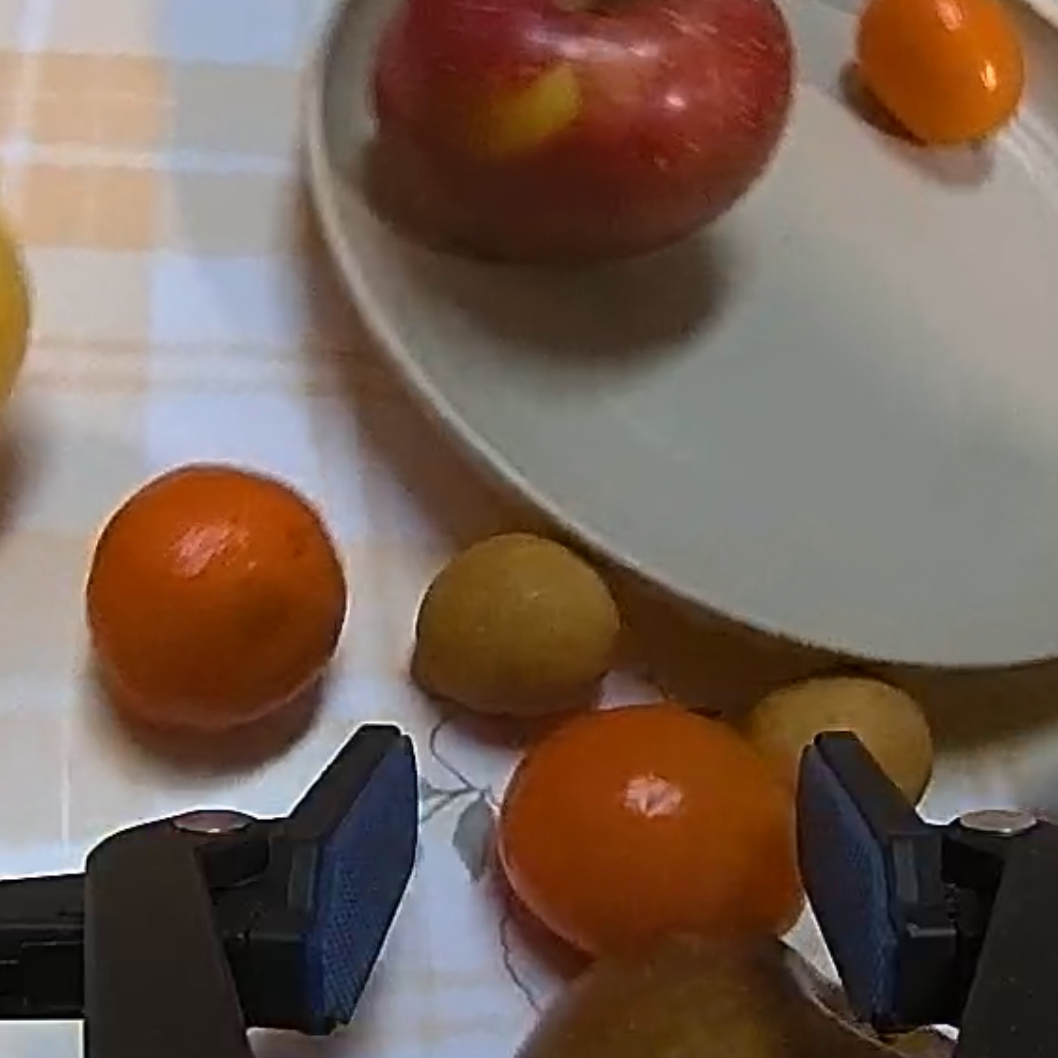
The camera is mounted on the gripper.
Q: If someone said the small orange at x=215, y=585 is to the right of the red apple in this photo, would they be right?
A: no
Q: If the red apple's image x-coordinate (increasing rightward) were mistakenly reported using the small orange at x=215, y=585's, would the value be too small or too large?
A: too small
Q: If the picture loses rows of pixels from its top, does the red apple outlast the small orange at x=215, y=585?
A: no
